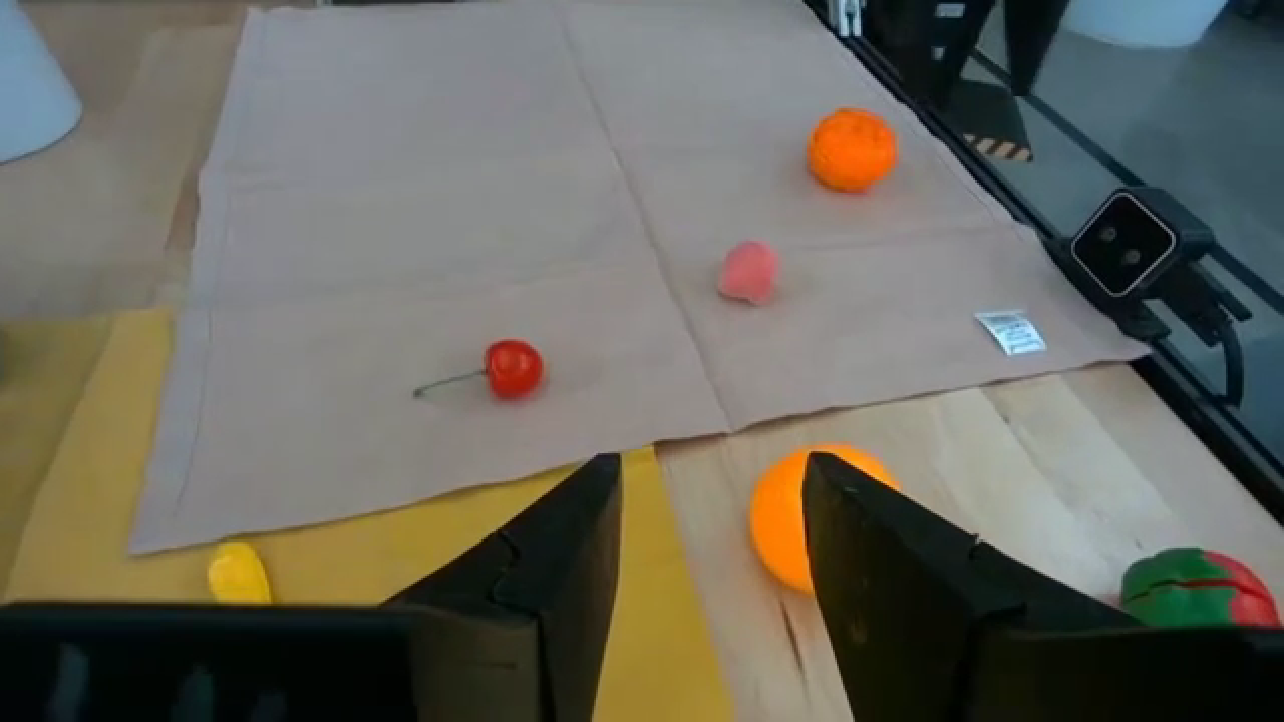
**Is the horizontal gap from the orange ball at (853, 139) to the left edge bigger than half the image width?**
yes

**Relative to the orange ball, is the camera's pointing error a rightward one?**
no

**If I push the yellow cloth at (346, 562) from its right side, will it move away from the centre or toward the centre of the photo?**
away from the centre

